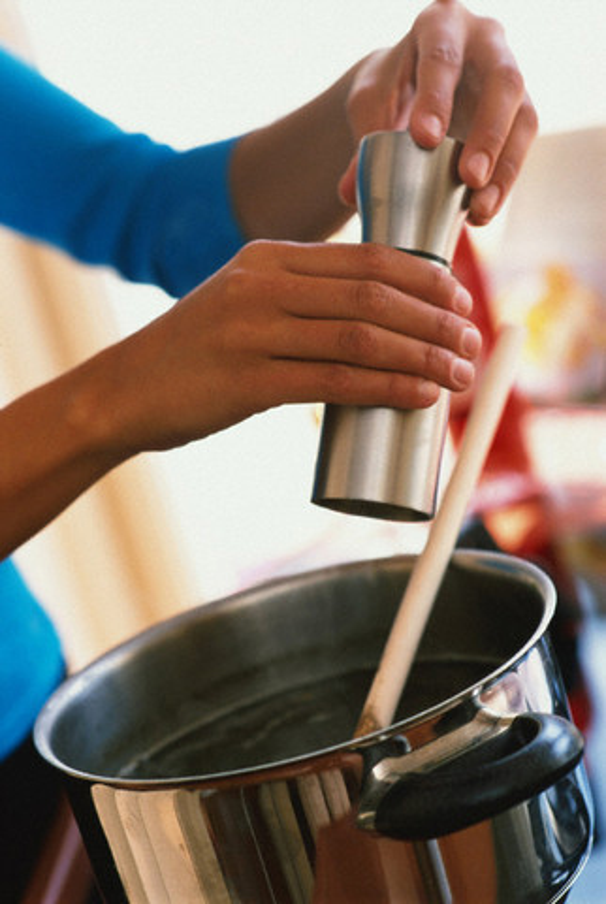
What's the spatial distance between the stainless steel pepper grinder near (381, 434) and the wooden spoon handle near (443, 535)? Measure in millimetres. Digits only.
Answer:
51
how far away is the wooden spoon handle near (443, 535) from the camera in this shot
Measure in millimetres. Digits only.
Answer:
738
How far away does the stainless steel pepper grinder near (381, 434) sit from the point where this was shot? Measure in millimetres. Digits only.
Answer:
729
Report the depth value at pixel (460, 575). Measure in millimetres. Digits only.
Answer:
821
